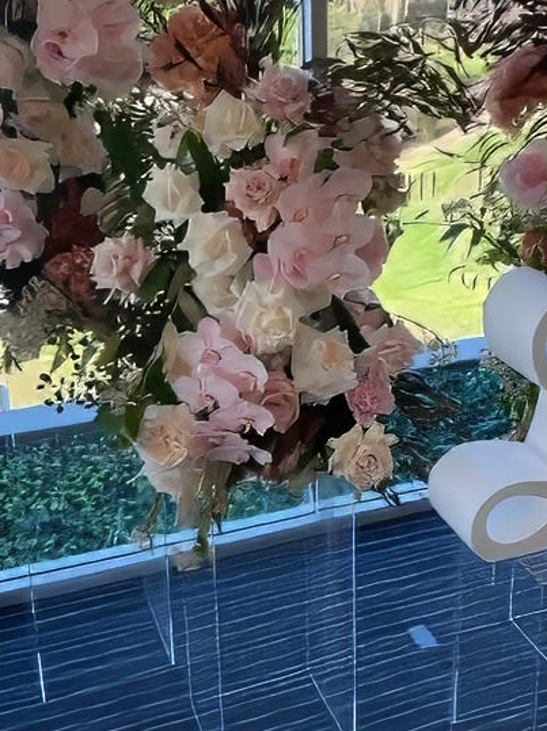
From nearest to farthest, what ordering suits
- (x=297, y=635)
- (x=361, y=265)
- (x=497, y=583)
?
(x=361, y=265)
(x=497, y=583)
(x=297, y=635)

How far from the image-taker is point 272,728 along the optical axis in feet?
7.44

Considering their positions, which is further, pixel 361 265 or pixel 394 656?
pixel 394 656

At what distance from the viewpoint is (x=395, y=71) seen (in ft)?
5.41

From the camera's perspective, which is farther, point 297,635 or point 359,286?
point 297,635

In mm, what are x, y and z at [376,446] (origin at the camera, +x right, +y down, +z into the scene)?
(158, 123, 1640)

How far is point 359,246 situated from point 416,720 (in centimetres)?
123

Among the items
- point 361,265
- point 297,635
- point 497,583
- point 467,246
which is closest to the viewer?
point 361,265

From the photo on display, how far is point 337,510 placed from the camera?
2.11 m

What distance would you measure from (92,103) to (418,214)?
1.14 meters

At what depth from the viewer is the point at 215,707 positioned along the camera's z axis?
2209mm

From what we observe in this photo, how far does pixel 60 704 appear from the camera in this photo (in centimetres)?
242

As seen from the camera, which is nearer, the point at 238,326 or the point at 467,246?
the point at 238,326

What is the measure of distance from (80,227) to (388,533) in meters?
1.61

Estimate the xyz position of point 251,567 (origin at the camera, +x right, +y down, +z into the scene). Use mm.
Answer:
(-40, 385, 2080)

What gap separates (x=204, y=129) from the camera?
1.49m

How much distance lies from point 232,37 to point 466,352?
1563mm

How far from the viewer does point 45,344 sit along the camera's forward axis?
181cm

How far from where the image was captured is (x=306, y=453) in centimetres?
177

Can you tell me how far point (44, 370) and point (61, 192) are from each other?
519 mm

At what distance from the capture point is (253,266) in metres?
1.51

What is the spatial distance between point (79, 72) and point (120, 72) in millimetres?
57

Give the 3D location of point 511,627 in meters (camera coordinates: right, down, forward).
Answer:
(0.42, 0.46, 1.89)
